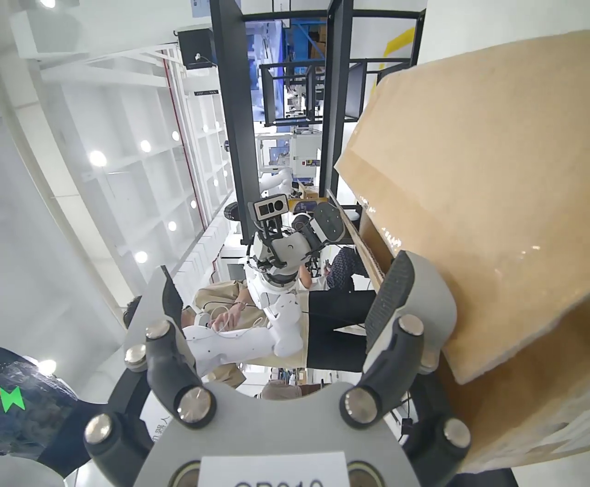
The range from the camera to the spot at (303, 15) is 30 inches.
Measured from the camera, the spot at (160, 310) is 3 inches away.
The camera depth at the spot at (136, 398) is 3 inches.
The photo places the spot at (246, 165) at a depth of 31 inches.
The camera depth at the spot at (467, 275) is 3 inches.
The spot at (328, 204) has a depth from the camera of 12 inches.
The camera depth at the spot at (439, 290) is 3 inches.
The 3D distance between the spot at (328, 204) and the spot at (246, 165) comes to 23 inches.
